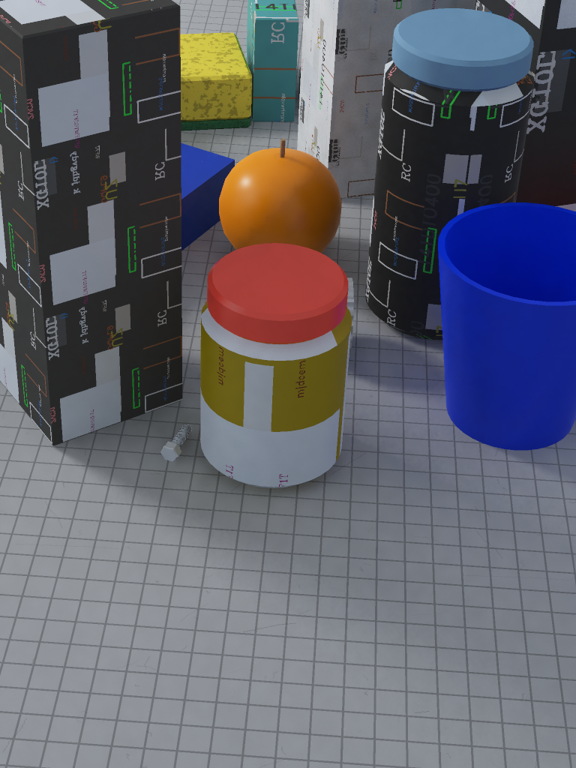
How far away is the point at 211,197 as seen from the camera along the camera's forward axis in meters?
0.800

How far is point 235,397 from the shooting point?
0.599 meters

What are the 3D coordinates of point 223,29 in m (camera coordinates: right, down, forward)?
(-0.048, -0.260, 1.042)

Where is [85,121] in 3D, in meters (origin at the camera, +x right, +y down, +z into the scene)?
(-0.081, -0.105, 0.566)

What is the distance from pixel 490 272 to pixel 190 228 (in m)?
0.192

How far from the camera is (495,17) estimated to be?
680 millimetres

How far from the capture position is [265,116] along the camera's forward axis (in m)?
0.920

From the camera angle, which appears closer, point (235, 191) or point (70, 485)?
point (70, 485)

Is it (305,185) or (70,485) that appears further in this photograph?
(305,185)

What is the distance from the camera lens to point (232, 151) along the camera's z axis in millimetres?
889

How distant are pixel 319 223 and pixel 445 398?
0.128 meters

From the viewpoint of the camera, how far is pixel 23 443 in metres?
0.650

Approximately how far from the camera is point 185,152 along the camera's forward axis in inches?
32.08

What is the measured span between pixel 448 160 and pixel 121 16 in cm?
18.3

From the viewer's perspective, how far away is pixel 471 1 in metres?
0.791

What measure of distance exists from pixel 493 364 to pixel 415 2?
0.837 ft

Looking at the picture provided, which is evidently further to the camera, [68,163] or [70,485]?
[70,485]
